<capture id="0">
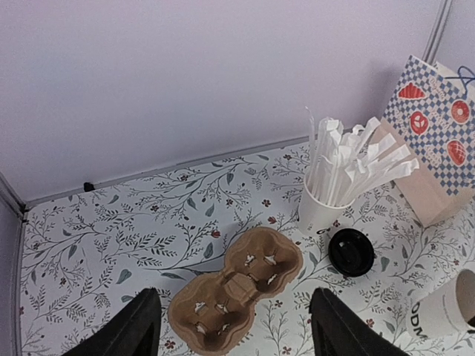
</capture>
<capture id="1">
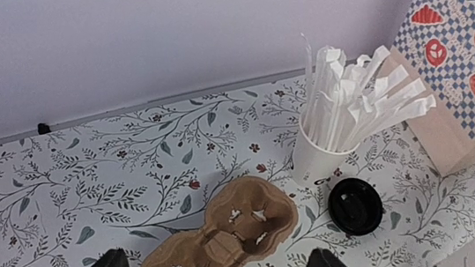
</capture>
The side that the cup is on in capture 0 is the right.
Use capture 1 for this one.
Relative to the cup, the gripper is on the left.
